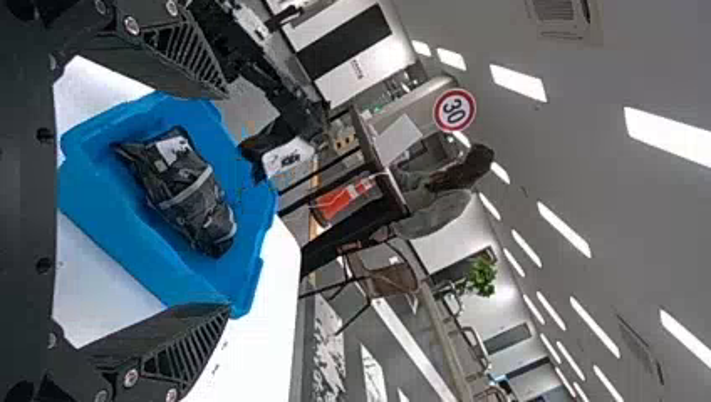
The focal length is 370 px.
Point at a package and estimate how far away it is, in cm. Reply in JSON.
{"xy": [173, 173], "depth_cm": 43.2}
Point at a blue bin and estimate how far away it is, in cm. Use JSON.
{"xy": [183, 277], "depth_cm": 35.7}
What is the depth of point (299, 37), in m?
6.573
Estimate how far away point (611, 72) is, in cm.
273.8
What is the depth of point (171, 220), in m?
0.436
